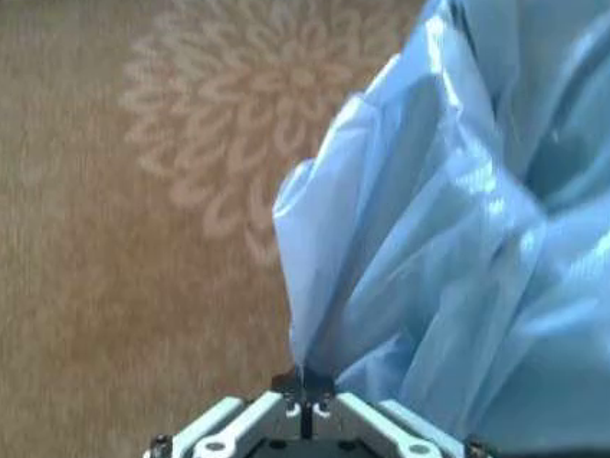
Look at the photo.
Operator: Okay, the spot at pixel x=551, y=32 versus the spot at pixel x=263, y=18: which one's closer to the camera?
Robot: The spot at pixel x=551, y=32.
Operator: whats closer to the camera the spot at pixel x=248, y=327 or the spot at pixel x=287, y=105
Robot: The spot at pixel x=248, y=327.
Operator: Depth to the spot at pixel x=505, y=48, please.
Robot: Around 21.6 cm.
Operator: Could you check if the spot at pixel x=13, y=428 is closer to the camera than 70 cm? (Y/N)
Robot: Y.
Operator: What's the distance between the spot at pixel x=13, y=428 and the spot at pixel x=56, y=365?
Robot: Around 4.6 cm.
Operator: Give me the range from the camera to the spot at pixel x=56, y=365.
Robot: Around 37.5 cm.
Operator: How far is the spot at pixel x=248, y=327 to the spot at pixel x=505, y=48?
Robot: Around 27.4 cm.
Operator: Please compute the straight-line distance between the spot at pixel x=551, y=32 and the spot at pixel x=287, y=105.
Robot: Around 37.1 cm.
